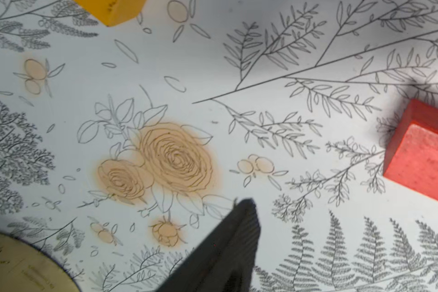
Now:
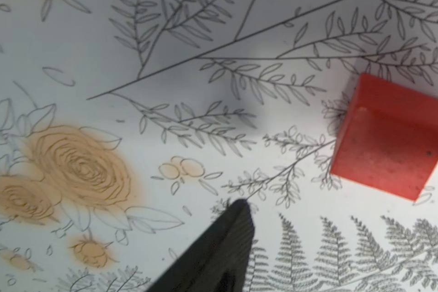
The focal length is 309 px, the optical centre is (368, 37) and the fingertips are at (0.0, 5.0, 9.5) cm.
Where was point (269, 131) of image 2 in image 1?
[331, 139]
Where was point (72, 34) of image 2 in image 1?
[193, 53]
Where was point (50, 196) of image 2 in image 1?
[144, 180]
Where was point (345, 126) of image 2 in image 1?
[396, 138]
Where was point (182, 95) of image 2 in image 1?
[267, 105]
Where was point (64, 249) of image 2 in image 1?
[145, 227]
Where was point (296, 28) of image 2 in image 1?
[363, 60]
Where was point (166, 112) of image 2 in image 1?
[252, 117]
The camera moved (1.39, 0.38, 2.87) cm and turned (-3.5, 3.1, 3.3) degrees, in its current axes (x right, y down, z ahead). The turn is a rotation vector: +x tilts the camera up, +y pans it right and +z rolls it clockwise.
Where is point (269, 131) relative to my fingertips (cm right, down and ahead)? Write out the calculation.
Match in image 1: (331, 139)
Lens distortion: small
With the camera's turn undone = (331, 139) rotated by (3.5, -3.1, -3.3) degrees = (320, 122)
Disparity in x = 320 - 269 = 51 px
Pixels from centre = 320 - 368 = -48 px
Depth = (focal length * move right - pixels from centre * move ahead) / disparity = (309 * 1.39 - (-48) * 2.87) / 51 = (429.51 - (-137.76)) / 51 = 567.27 / 51 = 11.1 cm
Right of the camera ≈ -3.6 cm
Down from the camera ≈ 3.2 cm
Offset = (right, down, depth) - fingertips = (-3.6, 3.2, 11.1) - (0.0, 5.0, 9.5) = (-3.6, -1.8, 1.6) cm
Would closing now pinch that exact spot? no
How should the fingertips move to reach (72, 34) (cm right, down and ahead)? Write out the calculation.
Match in image 1: (193, 53)
Lens distortion: small
With the camera's turn undone = (193, 53) rotated by (3.5, -3.1, -3.3) degrees = (171, 45)
Disparity in x = 171 - 72 = 99 px
Pixels from centre = 171 - 368 = -197 px
Depth = (focal length * move right - pixels from centre * move ahead) / disparity = (309 * 1.39 - (-197) * 2.87) / 99 = (429.51 - (-565.39)) / 99 = 994.9 / 99 = 10.0 cm
Right of the camera = (x - centre x) * depth / focal length = (72 - 368) * 10.0 / 309 = -9.6 cm
Down from the camera = (y - centre y) * depth / focal length = (34 - 37) * 10.0 / 309 = -0.1 cm
Offset = (right, down, depth) - fingertips = (-9.6, -0.1, 10.0) - (0.0, 5.0, 9.5) = (-9.6, -5.1, 0.5) cm
Would closing now pinch that exact spot? no
